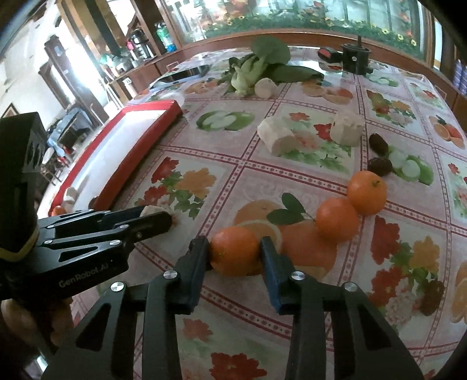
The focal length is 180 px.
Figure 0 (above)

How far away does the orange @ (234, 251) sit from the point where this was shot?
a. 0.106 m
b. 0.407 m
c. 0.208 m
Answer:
a. 0.106 m
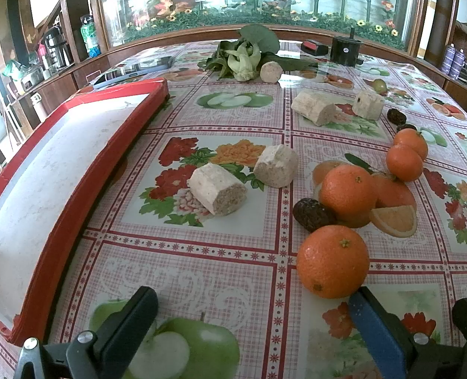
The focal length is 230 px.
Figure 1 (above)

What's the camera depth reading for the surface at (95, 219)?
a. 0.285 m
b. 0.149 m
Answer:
b. 0.149 m
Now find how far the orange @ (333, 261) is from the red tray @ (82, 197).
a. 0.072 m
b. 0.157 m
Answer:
b. 0.157 m
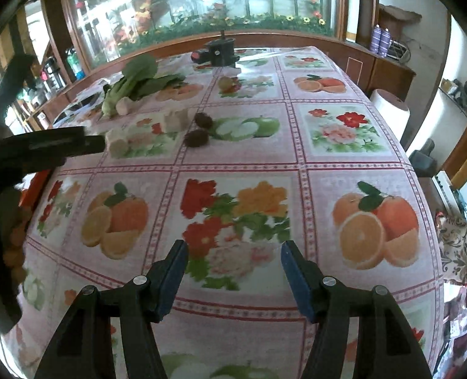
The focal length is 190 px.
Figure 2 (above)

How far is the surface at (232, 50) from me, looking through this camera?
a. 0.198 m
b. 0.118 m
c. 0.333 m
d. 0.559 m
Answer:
c. 0.333 m
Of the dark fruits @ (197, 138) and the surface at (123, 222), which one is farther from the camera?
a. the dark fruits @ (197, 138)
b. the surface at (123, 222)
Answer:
a. the dark fruits @ (197, 138)
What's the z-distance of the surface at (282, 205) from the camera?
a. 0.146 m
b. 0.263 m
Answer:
a. 0.146 m
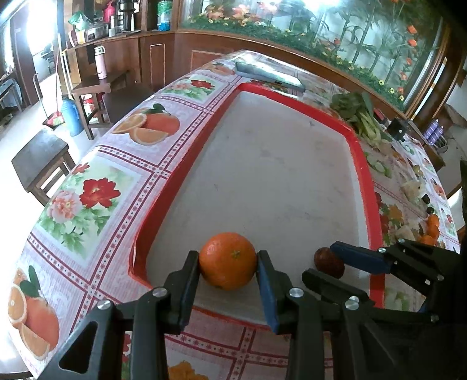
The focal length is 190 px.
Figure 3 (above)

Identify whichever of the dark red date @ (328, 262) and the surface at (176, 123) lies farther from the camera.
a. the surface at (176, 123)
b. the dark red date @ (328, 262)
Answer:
a. the surface at (176, 123)
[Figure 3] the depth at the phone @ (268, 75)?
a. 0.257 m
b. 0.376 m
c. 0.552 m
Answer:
b. 0.376 m
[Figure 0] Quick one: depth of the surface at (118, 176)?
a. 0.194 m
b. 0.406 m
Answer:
a. 0.194 m
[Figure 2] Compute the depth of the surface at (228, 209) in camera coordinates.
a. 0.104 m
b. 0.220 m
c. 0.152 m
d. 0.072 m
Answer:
c. 0.152 m
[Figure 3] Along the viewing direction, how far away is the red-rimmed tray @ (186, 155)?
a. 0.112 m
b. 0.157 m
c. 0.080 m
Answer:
b. 0.157 m
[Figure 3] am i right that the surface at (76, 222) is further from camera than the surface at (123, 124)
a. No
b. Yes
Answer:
a. No
